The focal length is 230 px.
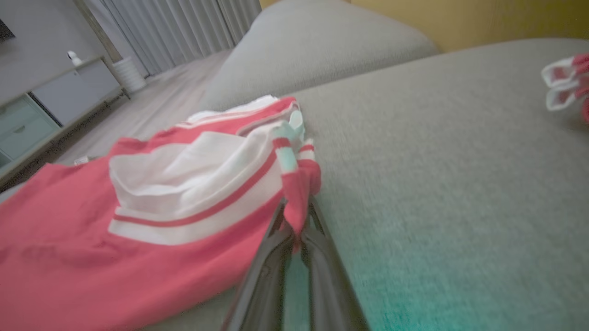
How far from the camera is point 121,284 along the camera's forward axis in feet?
0.400

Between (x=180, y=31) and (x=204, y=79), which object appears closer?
(x=204, y=79)

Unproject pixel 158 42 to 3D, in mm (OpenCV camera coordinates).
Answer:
(-1900, -1991, 3105)

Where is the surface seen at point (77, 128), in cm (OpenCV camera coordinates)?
(-224.5, -57.5, 226.1)

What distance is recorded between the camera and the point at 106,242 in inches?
5.81

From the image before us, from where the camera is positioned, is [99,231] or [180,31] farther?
[180,31]

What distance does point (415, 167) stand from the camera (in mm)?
144

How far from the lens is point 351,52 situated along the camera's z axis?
1.497 ft

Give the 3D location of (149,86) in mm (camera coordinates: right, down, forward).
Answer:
(-1796, -1205, 2760)

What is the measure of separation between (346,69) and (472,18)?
22.6 centimetres

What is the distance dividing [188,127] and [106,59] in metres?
3.012

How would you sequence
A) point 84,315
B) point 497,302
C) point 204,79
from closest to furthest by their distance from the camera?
point 497,302 → point 84,315 → point 204,79

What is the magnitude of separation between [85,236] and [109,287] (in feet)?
0.234

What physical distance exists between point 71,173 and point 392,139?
35.0 cm

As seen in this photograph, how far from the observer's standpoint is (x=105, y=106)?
250.3cm

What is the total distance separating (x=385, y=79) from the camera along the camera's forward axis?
257 millimetres

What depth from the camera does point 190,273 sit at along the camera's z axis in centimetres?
11.2

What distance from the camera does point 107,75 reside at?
2296 mm

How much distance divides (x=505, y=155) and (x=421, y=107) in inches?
3.09

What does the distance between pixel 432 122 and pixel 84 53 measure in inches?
137.70

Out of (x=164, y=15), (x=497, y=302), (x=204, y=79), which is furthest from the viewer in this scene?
(x=164, y=15)

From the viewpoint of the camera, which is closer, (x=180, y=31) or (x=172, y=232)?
(x=172, y=232)

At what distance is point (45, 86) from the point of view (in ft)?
5.539
